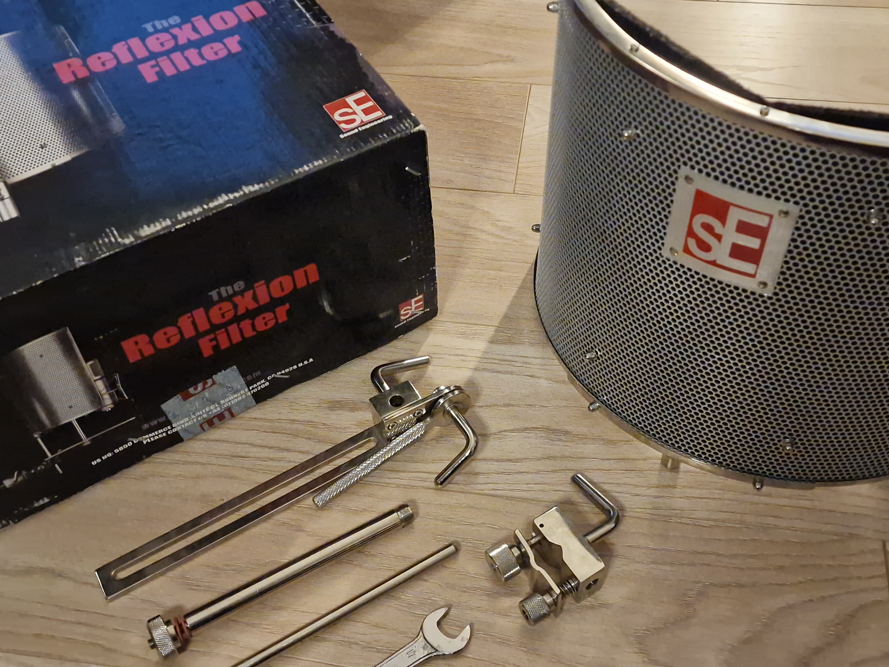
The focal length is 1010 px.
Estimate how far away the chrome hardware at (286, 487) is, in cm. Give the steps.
Edge pixels: (105, 598), (459, 386)
True span ≈ 30.7 cm
Span in the image = √((459 - 105)² + (598 - 386)²) = 413 px
Distance = focal length × true span / span in the image = 1010 × 30.7 / 413 = 75.1 cm
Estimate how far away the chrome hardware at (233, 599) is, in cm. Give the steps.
Edge pixels: (147, 638), (412, 518)
True span ≈ 20.5 cm
Span in the image = √((412 - 147)² + (638 - 518)²) = 291 px
Distance = focal length × true span / span in the image = 1010 × 20.5 / 291 = 71.2 cm
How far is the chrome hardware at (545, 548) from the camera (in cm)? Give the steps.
Edge pixels: (519, 604), (621, 514)
True span ≈ 9.7 cm
Span in the image = √((621 - 519)² + (604 - 514)²) = 136 px
Distance = focal length × true span / span in the image = 1010 × 9.7 / 136 = 72.0 cm
